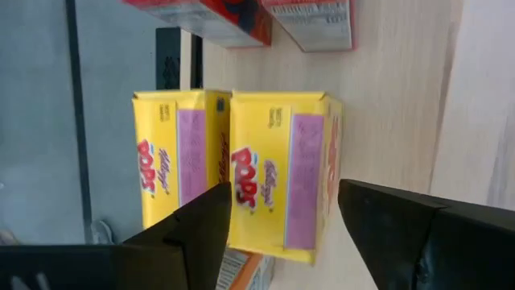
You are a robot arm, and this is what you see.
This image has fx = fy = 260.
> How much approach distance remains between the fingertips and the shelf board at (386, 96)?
Approx. 104 millimetres
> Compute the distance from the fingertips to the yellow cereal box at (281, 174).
Approx. 12 millimetres
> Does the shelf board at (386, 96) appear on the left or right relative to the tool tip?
Right
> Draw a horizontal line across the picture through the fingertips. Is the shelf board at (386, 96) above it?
Yes
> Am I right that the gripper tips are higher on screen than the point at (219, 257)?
Yes
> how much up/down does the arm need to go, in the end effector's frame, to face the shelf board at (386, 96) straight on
25 millimetres up
